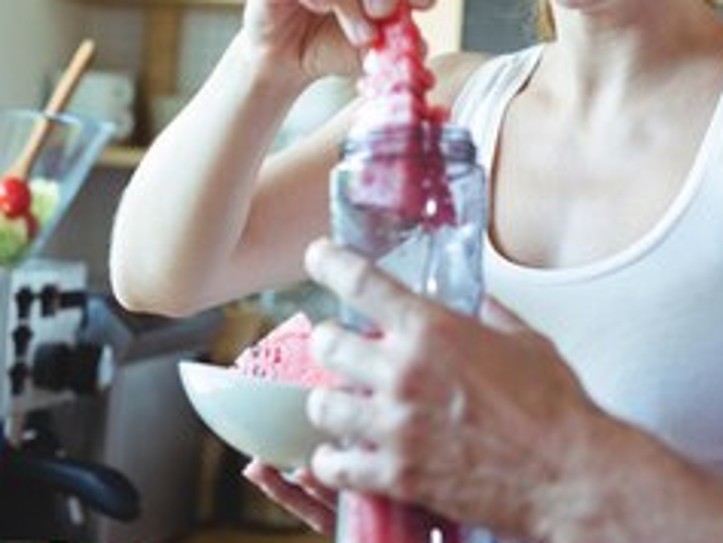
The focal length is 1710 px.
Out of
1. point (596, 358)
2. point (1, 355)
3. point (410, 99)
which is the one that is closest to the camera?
point (410, 99)

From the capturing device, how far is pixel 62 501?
6.07 ft

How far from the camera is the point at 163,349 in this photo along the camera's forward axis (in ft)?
7.96

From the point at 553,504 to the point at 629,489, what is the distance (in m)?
0.03

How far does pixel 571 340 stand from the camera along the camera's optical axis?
3.75 feet

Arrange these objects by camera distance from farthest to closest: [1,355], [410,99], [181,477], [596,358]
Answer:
[181,477] > [1,355] > [596,358] > [410,99]

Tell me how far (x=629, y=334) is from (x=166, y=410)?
4.72 ft

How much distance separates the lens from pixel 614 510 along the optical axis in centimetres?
68

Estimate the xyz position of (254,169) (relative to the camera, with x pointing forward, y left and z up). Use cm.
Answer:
(123, 8, 7)

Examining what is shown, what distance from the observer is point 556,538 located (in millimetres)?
690

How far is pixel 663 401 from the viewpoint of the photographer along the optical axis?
3.65ft

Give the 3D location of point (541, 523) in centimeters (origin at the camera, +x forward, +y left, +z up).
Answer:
(69, -7, -10)

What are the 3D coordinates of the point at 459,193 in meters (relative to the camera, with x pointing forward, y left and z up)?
(0.86, -0.05, 0.04)

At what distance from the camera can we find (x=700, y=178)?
44.5 inches

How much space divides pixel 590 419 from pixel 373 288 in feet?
0.34

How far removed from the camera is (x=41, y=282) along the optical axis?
180cm

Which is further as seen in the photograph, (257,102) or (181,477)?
(181,477)

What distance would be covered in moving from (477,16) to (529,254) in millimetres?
1505

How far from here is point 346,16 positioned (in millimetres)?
979

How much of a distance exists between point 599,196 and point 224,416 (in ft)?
1.42

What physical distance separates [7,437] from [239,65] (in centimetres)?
71

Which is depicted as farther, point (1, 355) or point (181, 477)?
point (181, 477)
